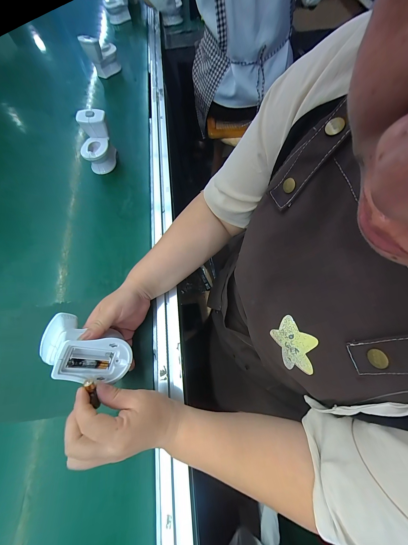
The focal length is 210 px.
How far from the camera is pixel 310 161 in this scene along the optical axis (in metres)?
0.207

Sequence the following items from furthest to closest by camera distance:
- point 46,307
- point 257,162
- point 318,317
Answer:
point 46,307, point 257,162, point 318,317

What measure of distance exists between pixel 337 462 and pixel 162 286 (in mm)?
309

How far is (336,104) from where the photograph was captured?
0.616 feet

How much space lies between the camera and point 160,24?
75.9 cm

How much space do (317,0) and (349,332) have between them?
3.244 feet

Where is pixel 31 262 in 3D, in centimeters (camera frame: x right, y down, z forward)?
(-35.3, -2.1, 43.2)

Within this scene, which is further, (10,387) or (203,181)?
(203,181)

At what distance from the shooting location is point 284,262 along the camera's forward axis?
259 mm

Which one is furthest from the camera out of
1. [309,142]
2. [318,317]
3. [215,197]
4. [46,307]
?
[46,307]

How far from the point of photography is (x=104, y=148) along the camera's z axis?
0.489 m

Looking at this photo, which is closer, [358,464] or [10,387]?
[358,464]

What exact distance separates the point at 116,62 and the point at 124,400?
2.957 ft

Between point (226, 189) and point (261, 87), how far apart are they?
74.4 cm

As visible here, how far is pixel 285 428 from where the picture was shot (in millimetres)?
289

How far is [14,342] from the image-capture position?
1.245 ft

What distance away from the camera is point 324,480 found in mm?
222

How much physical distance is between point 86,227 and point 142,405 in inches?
15.00

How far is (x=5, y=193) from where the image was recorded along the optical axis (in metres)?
0.512

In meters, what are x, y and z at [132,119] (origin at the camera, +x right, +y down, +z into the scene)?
(-0.214, -0.458, 0.630)

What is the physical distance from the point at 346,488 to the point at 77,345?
12.43 inches

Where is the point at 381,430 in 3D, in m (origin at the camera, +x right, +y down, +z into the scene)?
(0.152, 0.136, 0.181)

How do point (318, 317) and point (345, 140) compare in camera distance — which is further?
point (318, 317)
